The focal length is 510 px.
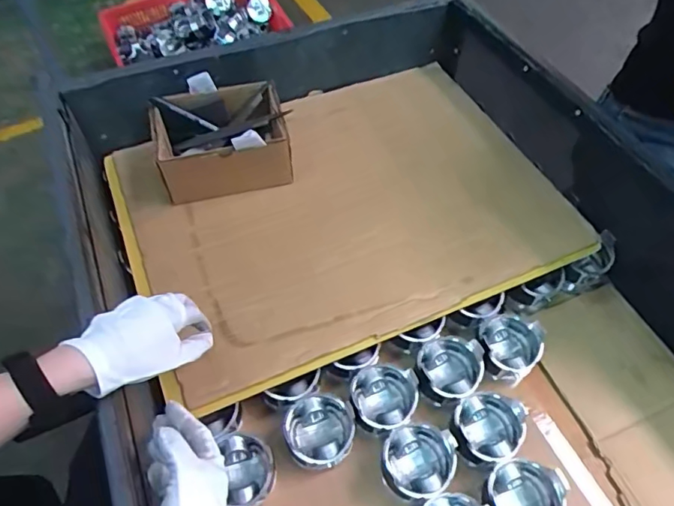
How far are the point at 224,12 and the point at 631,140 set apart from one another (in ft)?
4.701

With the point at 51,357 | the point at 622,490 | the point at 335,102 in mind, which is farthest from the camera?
the point at 335,102

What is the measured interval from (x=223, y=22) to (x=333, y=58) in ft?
3.339

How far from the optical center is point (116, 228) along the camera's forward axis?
2.567ft

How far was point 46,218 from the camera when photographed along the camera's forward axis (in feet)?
4.899

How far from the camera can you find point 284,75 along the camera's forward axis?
88.9cm

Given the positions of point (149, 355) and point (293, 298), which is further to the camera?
point (293, 298)

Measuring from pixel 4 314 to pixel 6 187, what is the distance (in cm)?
54.4

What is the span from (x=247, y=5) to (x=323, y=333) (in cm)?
144.6

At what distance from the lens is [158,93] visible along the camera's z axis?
0.787m

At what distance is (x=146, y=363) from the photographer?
0.481 metres

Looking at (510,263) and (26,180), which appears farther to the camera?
(26,180)

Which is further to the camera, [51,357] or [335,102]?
[335,102]

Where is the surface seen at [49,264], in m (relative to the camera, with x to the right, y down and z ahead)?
(-0.757, 0.031, 1.338)

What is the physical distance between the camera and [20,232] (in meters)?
1.461

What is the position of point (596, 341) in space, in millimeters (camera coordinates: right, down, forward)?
(394, 135, 770)

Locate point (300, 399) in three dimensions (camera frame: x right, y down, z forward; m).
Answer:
(-0.047, 0.189, 0.658)

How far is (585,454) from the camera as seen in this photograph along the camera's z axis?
26.53 inches

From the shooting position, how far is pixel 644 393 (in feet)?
2.382

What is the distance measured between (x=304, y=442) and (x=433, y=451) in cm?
16.6

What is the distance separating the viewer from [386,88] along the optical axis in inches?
36.91

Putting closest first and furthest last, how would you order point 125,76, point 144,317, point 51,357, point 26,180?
point 51,357
point 144,317
point 125,76
point 26,180

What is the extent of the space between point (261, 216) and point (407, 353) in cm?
30.2
